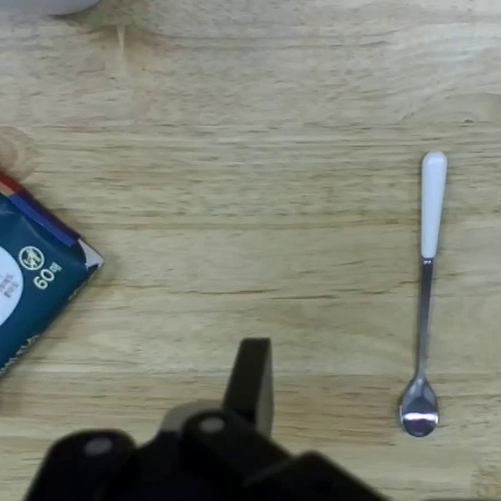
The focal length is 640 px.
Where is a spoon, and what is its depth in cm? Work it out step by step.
Location: (426, 293)
Edge pixels: (418, 437), (428, 152)
Size in the image = √((428 - 418)² + (437 - 152)²) = 285 px
True size ≈ 17.1 cm
Distance = focal length · true size / size in the image = 640 · 17.1 / 285 = 38.4 cm
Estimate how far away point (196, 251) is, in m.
0.375
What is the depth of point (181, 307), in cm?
38.5
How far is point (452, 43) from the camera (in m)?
0.342
